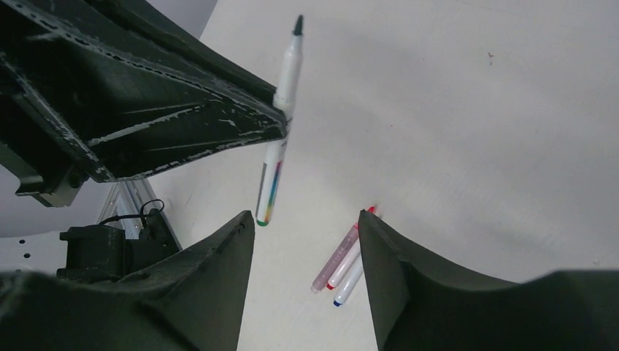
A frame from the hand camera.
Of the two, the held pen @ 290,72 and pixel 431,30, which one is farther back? That would be pixel 431,30.
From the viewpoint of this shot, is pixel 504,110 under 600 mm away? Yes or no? yes
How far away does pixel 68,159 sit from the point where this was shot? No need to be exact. 126 mm.
